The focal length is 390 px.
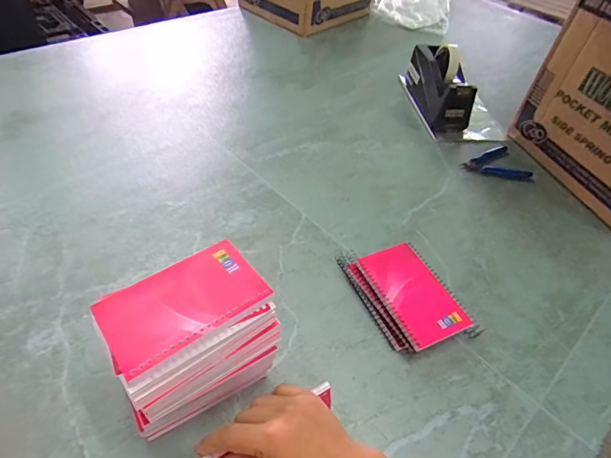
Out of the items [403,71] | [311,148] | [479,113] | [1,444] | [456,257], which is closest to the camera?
[1,444]

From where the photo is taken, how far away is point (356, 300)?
50.2cm

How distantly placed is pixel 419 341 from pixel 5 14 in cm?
177.4

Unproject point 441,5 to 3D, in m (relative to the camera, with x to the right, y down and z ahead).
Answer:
(0.431, -0.708, 1.245)

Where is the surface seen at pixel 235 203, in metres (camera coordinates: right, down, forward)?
(-0.109, -0.040, 0.610)

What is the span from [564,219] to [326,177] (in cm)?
39.0

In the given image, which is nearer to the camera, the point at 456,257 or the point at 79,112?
the point at 456,257

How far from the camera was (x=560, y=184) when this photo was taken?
2.322ft

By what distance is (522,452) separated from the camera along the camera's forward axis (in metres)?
0.399

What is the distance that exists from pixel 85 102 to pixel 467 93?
74.8 centimetres

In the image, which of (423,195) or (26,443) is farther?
(423,195)

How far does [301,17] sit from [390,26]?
0.308 metres

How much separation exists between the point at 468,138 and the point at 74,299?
29.38 inches

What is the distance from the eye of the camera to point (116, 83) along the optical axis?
0.851 meters

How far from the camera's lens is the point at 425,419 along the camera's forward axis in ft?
1.354

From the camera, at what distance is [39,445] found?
368mm

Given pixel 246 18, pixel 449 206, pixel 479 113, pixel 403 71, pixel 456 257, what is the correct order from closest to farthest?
1. pixel 456 257
2. pixel 449 206
3. pixel 479 113
4. pixel 403 71
5. pixel 246 18

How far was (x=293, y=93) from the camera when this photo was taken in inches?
33.56

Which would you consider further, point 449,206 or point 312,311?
point 449,206

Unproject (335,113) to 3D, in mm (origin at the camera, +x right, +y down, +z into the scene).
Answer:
(62, -241, 822)

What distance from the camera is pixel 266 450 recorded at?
0.278 metres

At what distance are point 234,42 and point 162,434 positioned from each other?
37.84 inches

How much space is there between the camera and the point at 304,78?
904 mm
